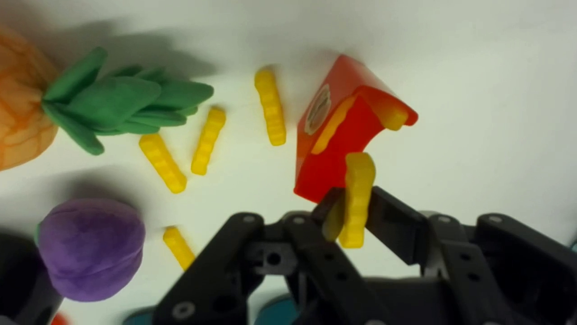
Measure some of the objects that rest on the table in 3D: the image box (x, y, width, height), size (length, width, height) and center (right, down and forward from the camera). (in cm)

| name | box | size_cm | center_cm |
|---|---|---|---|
| teal object | [41, 47, 173, 108] | [7.6, 3.9, 5.5] | [-8.5, -3.7, 18.7] |

